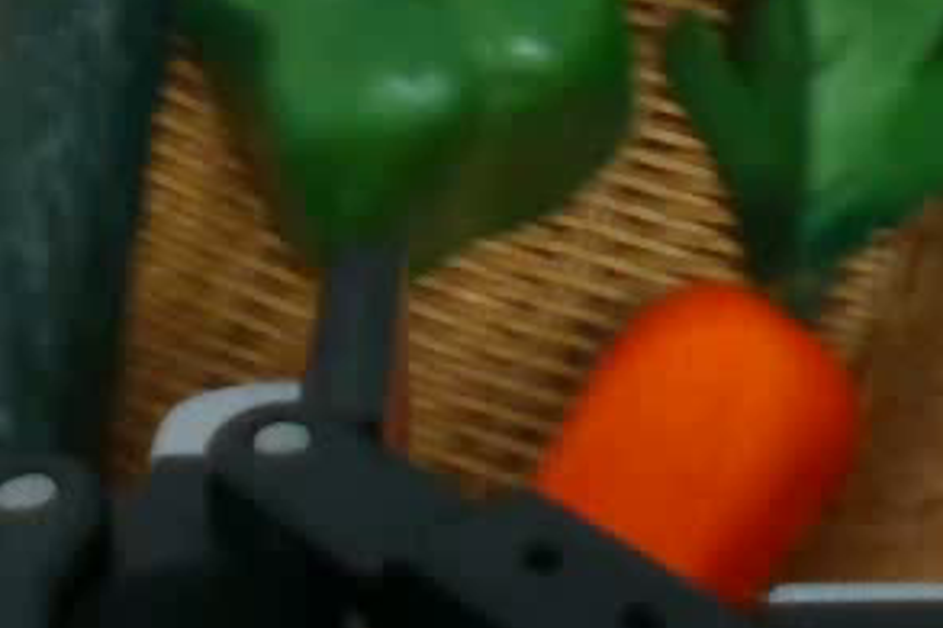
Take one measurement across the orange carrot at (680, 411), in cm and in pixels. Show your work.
Real size ≈ 4.1 cm
Edges: (599, 360), (828, 503)
Apparent size = √((828 - 599)² + (503 - 360)²) = 270 px
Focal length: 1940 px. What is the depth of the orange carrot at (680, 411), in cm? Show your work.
Distance = focal length × real size / apparent size = 1940 × 4.1 / 270 = 29.5 cm
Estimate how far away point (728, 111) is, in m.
0.343
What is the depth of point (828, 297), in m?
0.332
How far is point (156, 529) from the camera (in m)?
0.136
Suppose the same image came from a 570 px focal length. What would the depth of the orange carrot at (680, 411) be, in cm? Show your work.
Distance = focal length × real size / apparent size = 570 × 4.1 / 270 = 8.7 cm
